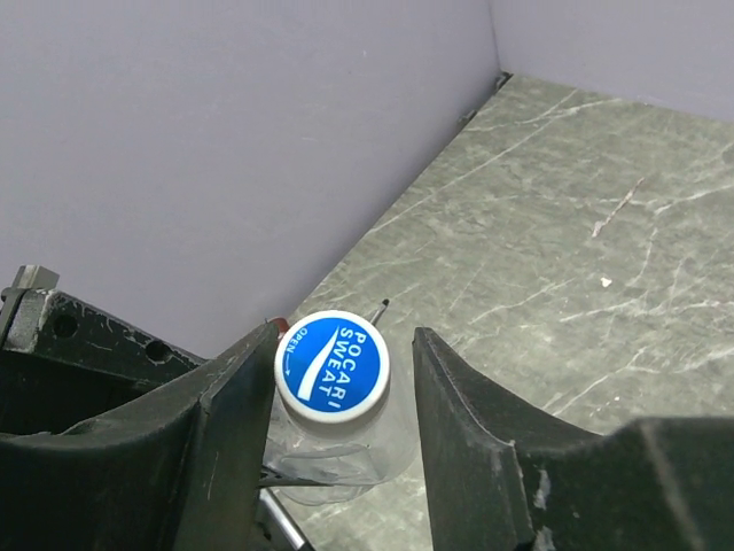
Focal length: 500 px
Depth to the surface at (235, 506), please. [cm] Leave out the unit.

10.3

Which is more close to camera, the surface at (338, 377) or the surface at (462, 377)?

surface at (462, 377)

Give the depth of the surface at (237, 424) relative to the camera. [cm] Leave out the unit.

10.5

